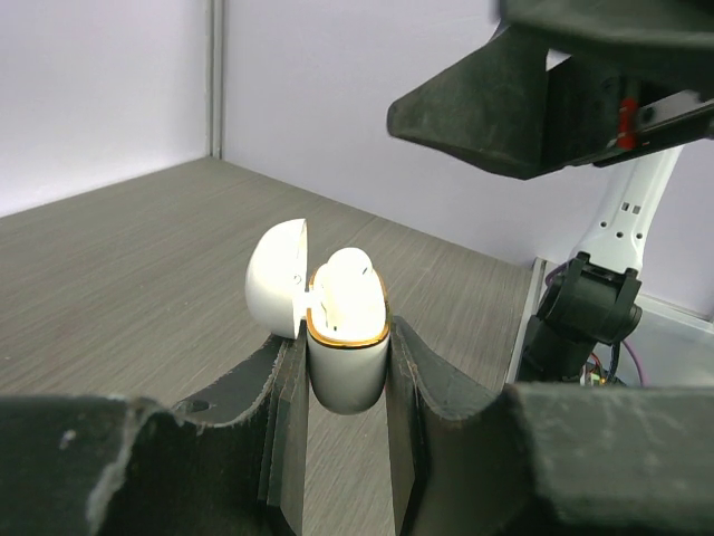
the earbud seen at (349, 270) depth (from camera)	12.5 centimetres.
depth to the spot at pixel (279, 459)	7.6 centimetres.
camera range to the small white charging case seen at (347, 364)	11.0 centimetres.
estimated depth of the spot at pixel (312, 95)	83.3 centimetres.
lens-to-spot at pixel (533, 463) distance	3.2 centimetres.
